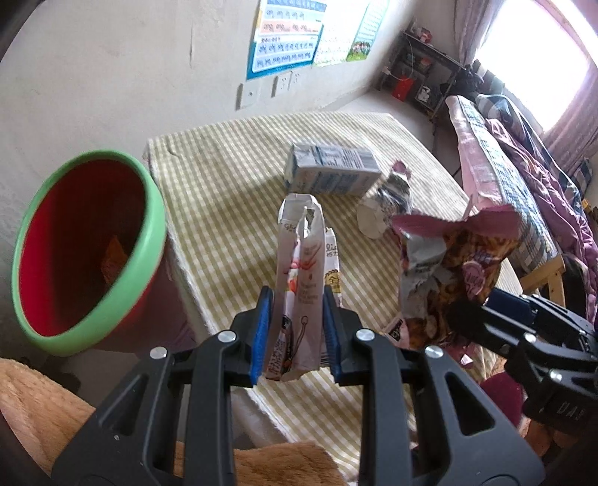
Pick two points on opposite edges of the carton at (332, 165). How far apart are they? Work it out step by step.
Physical span ~ 6.0 cm
Endpoints: (331, 194), (334, 145)
Apparent span = sqrt((334 - 331)**2 + (194 - 145)**2) = 49 px
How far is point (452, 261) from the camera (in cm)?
9.9
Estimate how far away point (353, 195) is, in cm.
29.5
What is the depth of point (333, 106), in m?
1.26
